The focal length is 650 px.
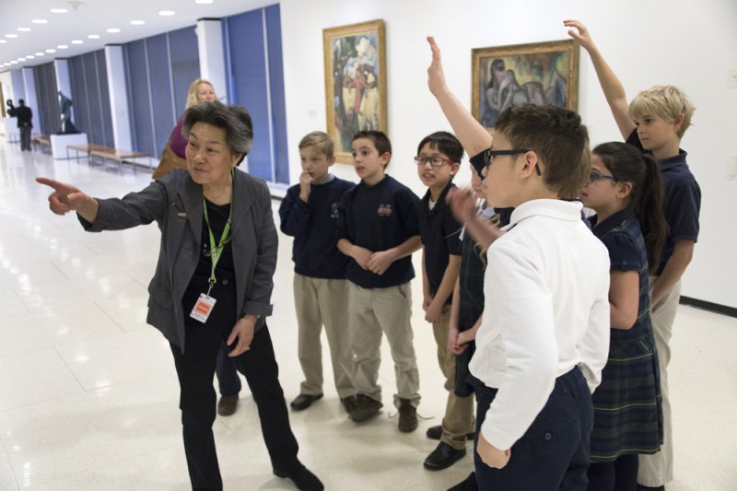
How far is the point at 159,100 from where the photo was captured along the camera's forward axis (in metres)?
17.6

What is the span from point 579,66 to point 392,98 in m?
2.90

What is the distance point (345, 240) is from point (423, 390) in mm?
1126

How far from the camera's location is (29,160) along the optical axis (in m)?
20.2

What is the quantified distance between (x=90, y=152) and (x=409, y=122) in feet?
43.4

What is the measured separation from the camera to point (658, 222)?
236 cm

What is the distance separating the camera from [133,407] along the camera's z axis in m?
3.79

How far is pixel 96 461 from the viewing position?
10.5ft

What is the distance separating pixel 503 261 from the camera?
141 centimetres

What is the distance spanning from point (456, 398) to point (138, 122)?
60.4 feet

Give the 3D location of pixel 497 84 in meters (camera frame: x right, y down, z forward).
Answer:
(1.34, -1.68, 6.80)

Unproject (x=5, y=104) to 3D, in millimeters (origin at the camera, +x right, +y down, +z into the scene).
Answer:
(-20212, -7839, 36312)

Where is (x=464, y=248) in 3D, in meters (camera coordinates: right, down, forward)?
(0.36, 0.01, 2.47)

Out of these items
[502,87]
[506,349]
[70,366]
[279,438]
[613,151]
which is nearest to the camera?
[506,349]

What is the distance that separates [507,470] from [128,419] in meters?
2.70

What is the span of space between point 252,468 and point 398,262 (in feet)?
4.00

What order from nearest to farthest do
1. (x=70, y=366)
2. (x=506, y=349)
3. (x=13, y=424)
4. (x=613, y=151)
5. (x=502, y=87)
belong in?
(x=506, y=349) < (x=613, y=151) < (x=13, y=424) < (x=70, y=366) < (x=502, y=87)

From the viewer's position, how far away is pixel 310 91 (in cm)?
1012

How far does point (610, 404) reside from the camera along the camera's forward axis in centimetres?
219

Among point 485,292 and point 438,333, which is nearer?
point 485,292

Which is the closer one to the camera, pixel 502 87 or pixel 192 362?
pixel 192 362

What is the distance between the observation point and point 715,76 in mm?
5059

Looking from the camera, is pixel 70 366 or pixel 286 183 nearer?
pixel 70 366
